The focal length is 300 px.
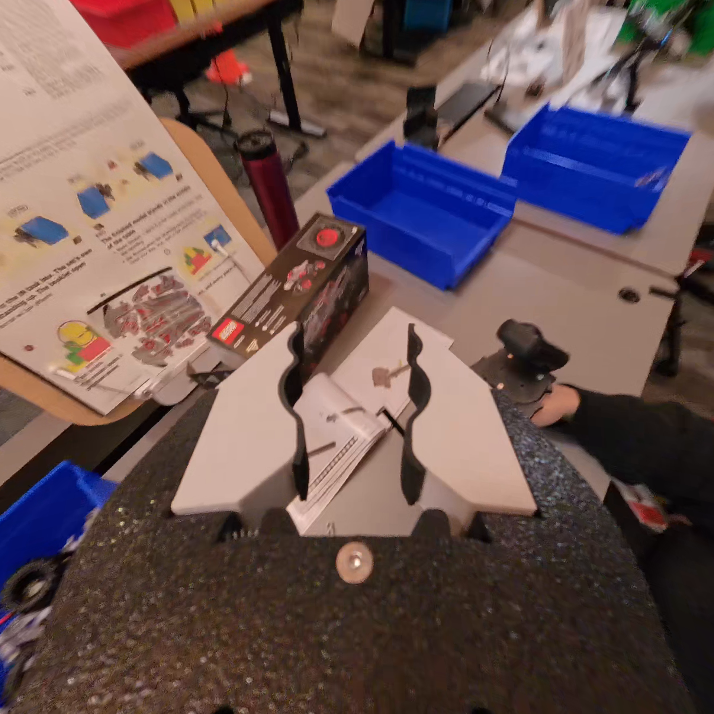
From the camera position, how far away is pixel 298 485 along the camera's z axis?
73 millimetres

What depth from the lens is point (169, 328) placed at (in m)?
0.39

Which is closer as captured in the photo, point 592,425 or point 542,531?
point 542,531

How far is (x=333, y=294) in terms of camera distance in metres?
0.44

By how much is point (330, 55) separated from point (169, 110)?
60.56 inches

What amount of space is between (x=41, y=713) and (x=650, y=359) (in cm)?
66.5

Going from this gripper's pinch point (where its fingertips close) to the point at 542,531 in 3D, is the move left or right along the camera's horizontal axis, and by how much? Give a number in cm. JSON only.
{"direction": "right", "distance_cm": 3.6}

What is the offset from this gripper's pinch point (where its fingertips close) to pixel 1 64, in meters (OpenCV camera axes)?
(-0.315, -0.245, 0.113)

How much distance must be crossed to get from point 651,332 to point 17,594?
92.8cm

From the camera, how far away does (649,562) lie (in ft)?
1.15

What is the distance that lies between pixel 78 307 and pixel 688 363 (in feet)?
5.97

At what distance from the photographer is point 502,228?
1.837 ft

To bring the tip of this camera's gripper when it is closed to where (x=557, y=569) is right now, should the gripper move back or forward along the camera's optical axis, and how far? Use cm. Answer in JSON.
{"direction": "back", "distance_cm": 10.0}

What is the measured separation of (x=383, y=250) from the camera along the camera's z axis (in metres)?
0.58

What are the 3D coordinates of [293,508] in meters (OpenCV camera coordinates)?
(-0.085, 0.205, 0.404)

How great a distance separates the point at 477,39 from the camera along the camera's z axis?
2687 millimetres

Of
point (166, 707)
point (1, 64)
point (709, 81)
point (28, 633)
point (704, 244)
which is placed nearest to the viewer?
point (166, 707)

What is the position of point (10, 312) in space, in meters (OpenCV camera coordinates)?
(-0.348, -0.045, 0.301)

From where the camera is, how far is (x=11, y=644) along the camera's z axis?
1.121ft

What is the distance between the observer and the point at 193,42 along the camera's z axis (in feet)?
4.28

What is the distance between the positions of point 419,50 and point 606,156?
2947 mm

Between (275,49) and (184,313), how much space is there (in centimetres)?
219.4

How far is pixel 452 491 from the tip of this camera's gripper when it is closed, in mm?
100

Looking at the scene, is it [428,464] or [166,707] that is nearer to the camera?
[166,707]

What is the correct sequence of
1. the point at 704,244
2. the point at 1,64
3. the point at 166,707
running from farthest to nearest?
the point at 704,244, the point at 1,64, the point at 166,707

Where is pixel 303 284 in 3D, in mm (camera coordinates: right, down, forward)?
(-72, -98, 405)

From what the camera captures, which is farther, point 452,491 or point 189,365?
point 189,365
